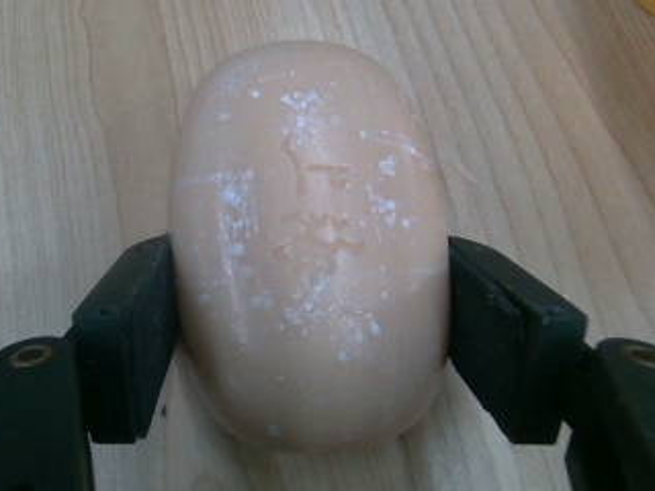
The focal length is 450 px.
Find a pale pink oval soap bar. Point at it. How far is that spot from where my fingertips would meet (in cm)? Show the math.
Where the fingertips would meet: at (306, 271), depth: about 11.2 cm
Pale pink oval soap bar: at (306, 224), depth: about 7.6 cm
Forward = object depth - fingertip depth = 7.6 - 11.2 = -3.6 cm
Right of the fingertips: about -0.3 cm
Down from the fingertips: about -1.0 cm
Total distance = sqrt(forward^2 + right^2 + down^2) = sqrt((-3.6)^2 + (-0.3)^2 + (-1.0)^2) = 3.7 cm
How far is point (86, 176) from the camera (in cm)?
11.7
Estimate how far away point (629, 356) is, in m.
0.062
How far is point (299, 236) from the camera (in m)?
0.075
